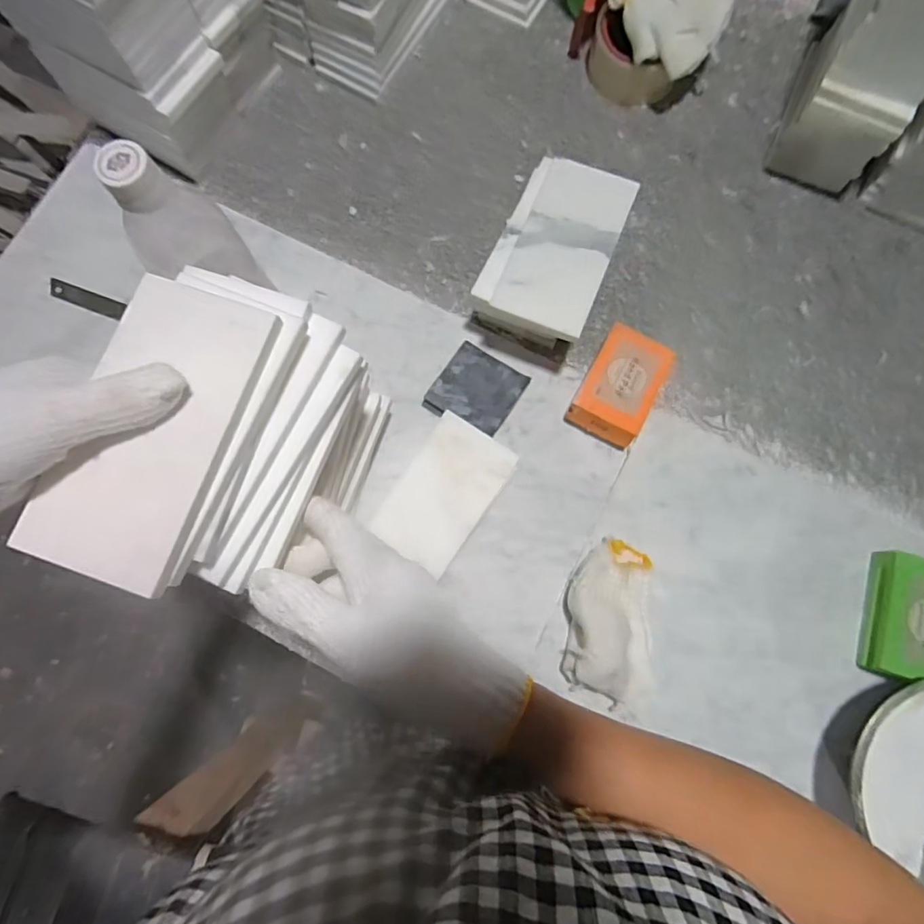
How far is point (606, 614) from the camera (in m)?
0.411
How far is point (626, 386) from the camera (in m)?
0.451
